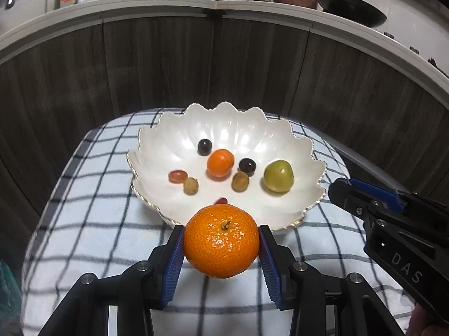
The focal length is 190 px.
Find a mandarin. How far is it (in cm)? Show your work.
Pixel: (220, 236)
Endpoints: (184, 245), (258, 237)
Size in pixels = √((258 − 184)² + (245 − 237)²) = 74 px
Actual size ≈ 4.1 cm
Depth = focal length × actual size / size in pixels = 190 × 4.1 / 74 = 10.5 cm
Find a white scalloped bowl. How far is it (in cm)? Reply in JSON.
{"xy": [168, 147], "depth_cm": 32.1}
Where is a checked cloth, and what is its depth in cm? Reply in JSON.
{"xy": [219, 326], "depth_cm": 15.9}
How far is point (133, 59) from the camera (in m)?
0.468
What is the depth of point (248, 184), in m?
0.286
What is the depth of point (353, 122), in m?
0.476
